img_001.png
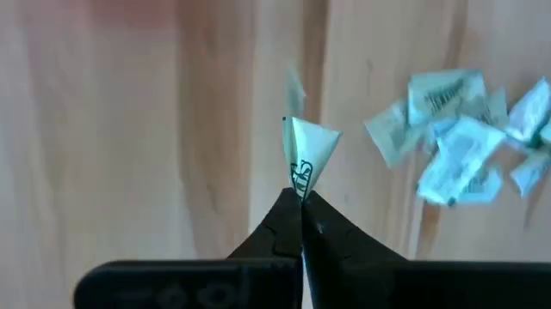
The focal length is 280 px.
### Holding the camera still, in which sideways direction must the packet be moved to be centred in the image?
left

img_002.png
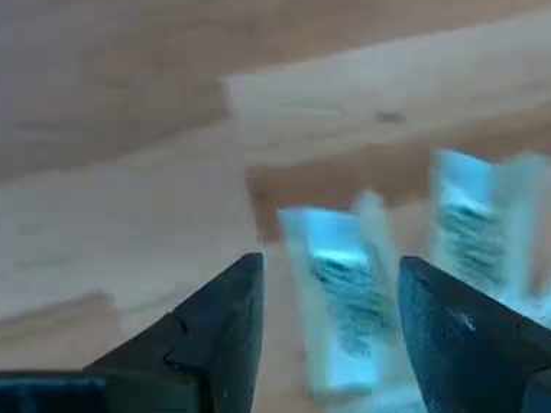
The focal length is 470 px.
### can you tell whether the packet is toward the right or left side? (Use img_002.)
right

